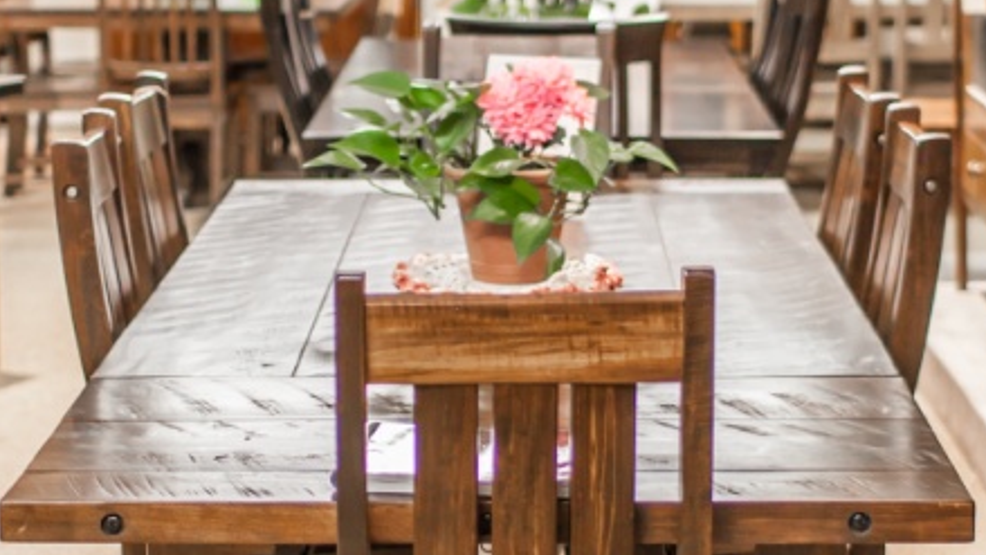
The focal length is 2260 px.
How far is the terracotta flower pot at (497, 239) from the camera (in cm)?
275.8
